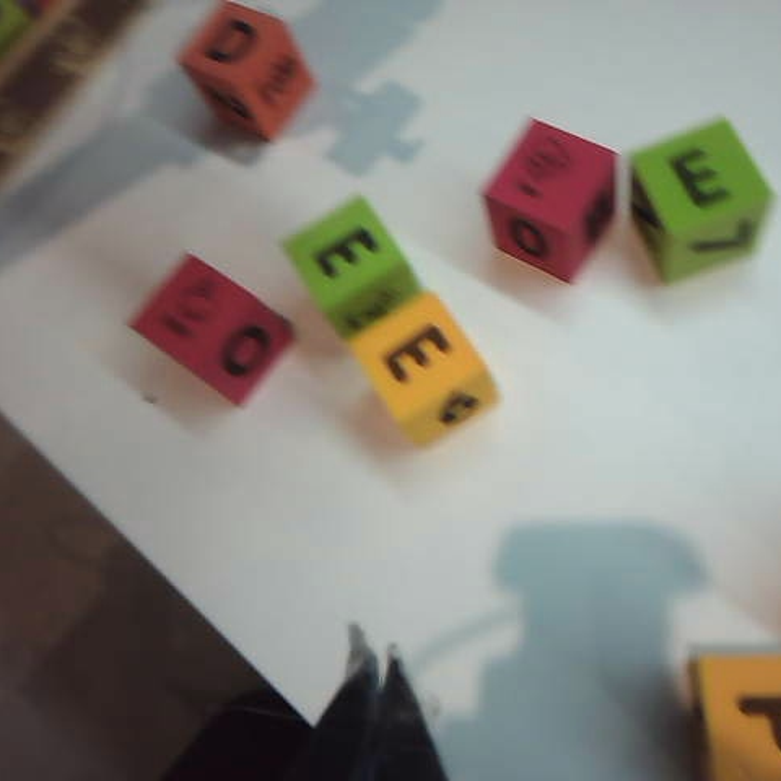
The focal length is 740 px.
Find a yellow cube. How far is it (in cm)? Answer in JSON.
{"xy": [418, 358], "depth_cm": 34.9}
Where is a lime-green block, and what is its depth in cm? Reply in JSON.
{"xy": [347, 259], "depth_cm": 37.6}
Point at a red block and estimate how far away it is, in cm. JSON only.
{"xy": [202, 318], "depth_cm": 38.0}
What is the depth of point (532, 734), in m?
0.328
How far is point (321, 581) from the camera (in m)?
0.371
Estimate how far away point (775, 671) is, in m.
0.274
